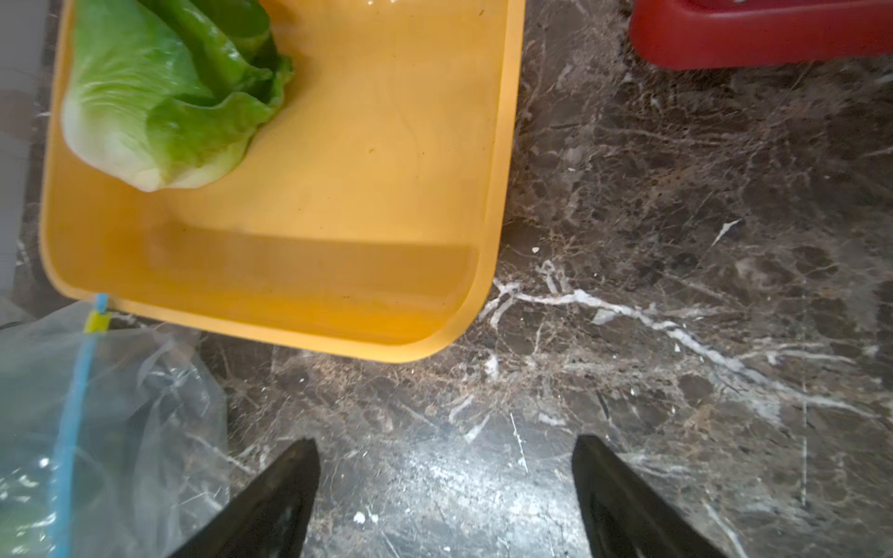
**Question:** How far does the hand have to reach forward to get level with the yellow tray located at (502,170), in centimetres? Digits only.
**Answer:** 8.0

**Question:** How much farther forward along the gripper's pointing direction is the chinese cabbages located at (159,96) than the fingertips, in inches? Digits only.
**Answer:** 5.9

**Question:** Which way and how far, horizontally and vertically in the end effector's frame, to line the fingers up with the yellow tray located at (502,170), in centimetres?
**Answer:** 2.4 to the right / 6.6 up

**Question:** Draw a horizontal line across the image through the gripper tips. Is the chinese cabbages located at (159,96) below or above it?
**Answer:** above

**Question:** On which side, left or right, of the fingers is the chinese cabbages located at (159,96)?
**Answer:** left

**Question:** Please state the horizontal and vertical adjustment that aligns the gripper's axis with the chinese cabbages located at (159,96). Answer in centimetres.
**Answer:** 17.5 to the left / 9.5 up

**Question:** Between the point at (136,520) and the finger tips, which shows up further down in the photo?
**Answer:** the point at (136,520)

